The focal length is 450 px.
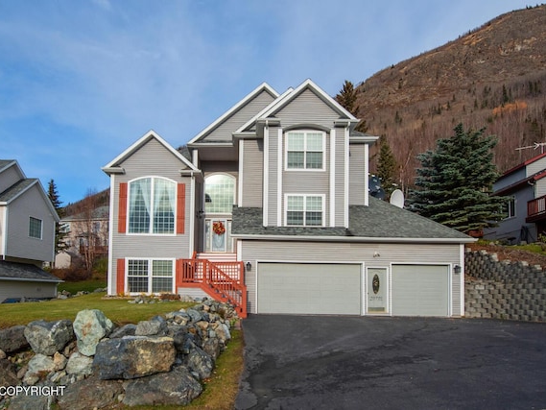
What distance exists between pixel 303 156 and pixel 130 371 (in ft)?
38.3

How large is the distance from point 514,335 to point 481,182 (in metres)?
12.9

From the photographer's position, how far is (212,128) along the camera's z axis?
2099cm

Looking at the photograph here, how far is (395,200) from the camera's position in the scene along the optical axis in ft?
72.4

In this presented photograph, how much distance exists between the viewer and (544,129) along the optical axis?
67.5 metres

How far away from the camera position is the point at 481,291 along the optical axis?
16.6 m

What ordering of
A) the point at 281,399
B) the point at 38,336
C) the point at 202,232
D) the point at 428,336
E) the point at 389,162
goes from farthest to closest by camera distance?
the point at 389,162 > the point at 202,232 > the point at 428,336 > the point at 38,336 > the point at 281,399

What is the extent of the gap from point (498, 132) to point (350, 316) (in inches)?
2435

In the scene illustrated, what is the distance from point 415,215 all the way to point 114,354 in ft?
45.5

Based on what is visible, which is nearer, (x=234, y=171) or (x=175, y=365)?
(x=175, y=365)

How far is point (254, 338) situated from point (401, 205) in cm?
1256

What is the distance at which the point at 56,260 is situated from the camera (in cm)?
4307

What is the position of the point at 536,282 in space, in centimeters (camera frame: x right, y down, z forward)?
(890, 262, 1526)

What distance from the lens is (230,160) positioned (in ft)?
70.1

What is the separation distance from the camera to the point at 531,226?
2514cm

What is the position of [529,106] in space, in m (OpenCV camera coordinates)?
(45.65, -17.62, 80.56)

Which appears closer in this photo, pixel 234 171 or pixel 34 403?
pixel 34 403

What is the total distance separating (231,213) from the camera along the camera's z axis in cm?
1966

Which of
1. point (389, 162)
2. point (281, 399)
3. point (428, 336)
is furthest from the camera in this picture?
point (389, 162)

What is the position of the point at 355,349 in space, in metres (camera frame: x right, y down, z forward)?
(1.99, 3.47, 10.82)

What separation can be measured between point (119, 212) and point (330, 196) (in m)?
8.78

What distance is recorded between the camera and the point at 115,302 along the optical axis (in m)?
15.5

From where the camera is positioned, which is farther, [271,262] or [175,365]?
[271,262]
